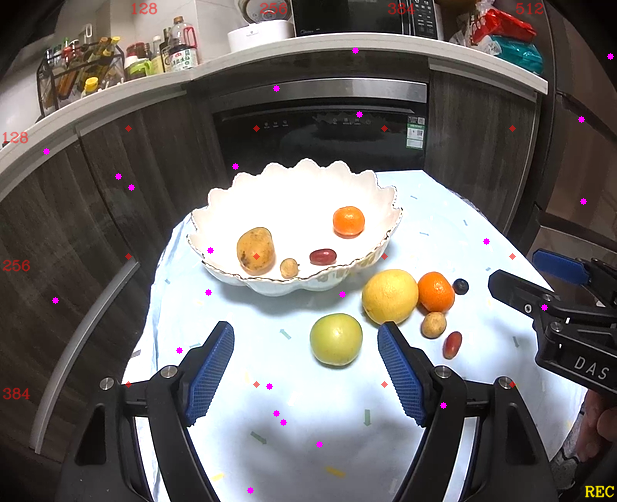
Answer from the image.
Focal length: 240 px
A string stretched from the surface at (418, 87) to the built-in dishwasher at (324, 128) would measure 26.2 cm.
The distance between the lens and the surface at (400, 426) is 15.0 cm.
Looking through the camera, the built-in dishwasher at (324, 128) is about 52.7 cm away.
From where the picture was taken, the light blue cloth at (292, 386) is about 19.2 cm away.
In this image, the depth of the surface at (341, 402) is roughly 17.6 cm.
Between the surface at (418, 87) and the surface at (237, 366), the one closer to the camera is the surface at (237, 366).
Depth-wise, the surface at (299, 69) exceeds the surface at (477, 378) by 26.5 cm.
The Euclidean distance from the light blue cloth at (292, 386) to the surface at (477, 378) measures 17.9 cm.
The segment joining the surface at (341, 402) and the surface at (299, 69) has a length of 63.4 cm.
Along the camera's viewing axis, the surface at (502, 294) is 10.6 cm out.
